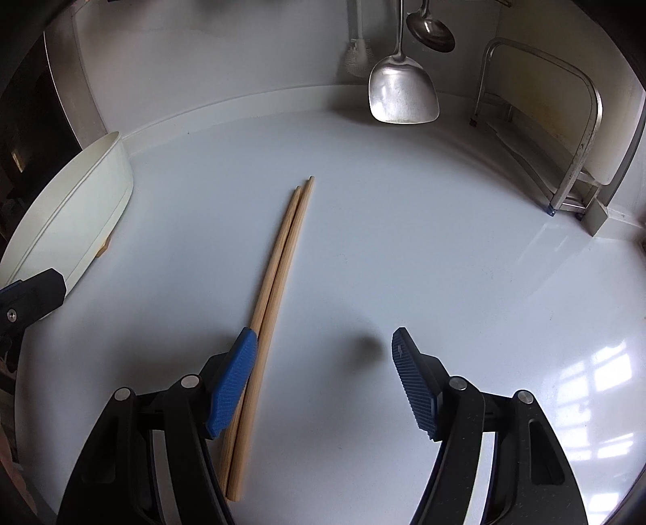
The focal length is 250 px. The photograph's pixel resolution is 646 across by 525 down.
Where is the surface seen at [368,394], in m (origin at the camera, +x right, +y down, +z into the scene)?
(0.023, 0.060, 0.114)

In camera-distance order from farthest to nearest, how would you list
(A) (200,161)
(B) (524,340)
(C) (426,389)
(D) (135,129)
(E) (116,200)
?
(D) (135,129) → (A) (200,161) → (E) (116,200) → (B) (524,340) → (C) (426,389)

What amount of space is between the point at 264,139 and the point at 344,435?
30.7 centimetres

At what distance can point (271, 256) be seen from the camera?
165mm

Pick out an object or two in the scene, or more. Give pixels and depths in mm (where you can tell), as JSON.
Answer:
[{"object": "ladle", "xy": [430, 28]}, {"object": "steel spatula", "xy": [399, 89], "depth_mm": 227}, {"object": "white brush", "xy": [357, 56]}, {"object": "metal rack", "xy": [582, 133]}]

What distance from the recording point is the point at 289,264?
0.158m

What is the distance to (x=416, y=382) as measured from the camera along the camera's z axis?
82 millimetres

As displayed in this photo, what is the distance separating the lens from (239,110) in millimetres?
312

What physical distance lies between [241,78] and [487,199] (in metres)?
0.371

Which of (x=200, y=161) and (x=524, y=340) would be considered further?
(x=200, y=161)

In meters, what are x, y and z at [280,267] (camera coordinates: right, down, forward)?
(-0.028, -0.005, 0.154)

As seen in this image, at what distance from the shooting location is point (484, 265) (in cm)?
15.1

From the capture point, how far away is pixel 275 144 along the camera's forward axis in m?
0.256

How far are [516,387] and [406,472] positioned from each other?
8.2 cm

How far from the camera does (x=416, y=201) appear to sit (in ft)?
0.620

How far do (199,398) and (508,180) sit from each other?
32.5 cm

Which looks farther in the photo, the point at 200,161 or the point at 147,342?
the point at 200,161

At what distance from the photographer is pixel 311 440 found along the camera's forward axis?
10.2 centimetres
